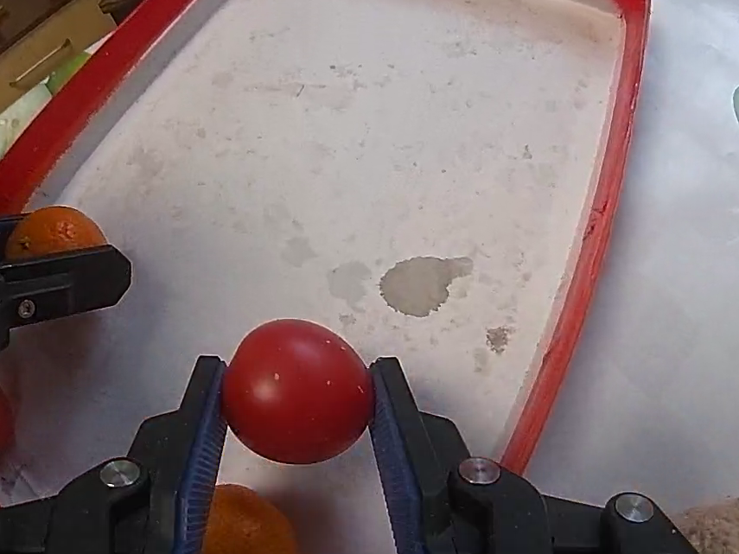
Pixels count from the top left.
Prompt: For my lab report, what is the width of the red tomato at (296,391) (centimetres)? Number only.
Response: 3.1

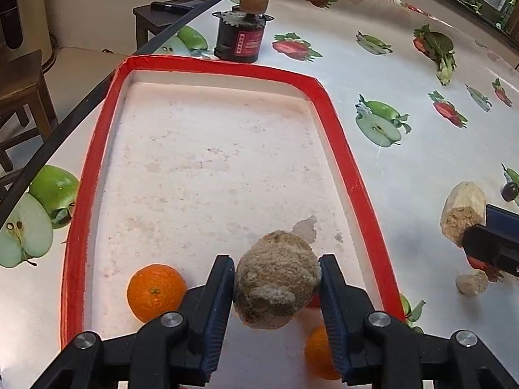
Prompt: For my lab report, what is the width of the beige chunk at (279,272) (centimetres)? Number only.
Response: 3.8

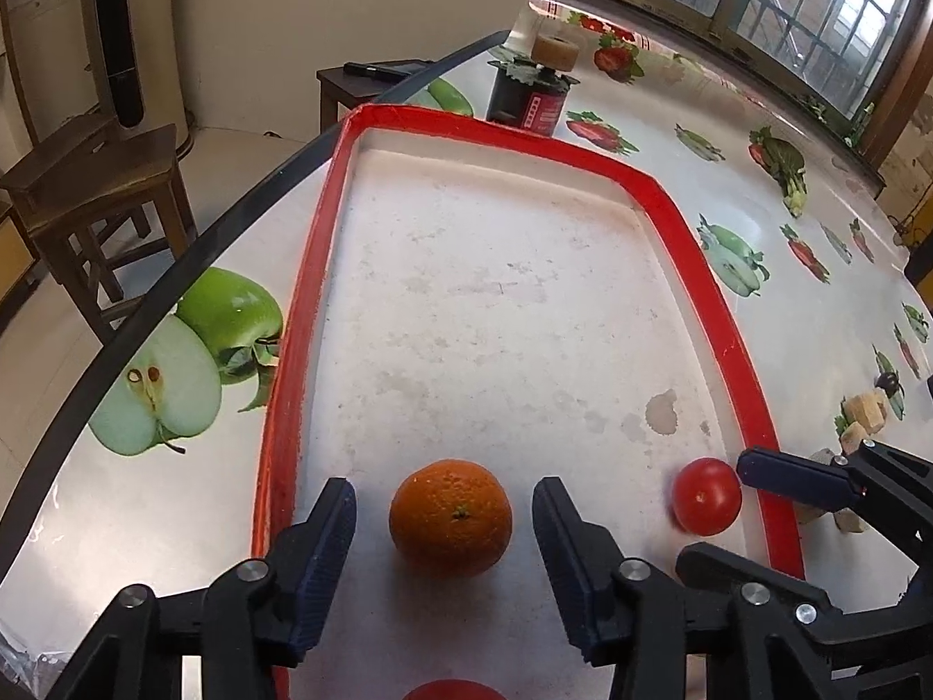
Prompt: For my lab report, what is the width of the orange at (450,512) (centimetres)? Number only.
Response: 3.4

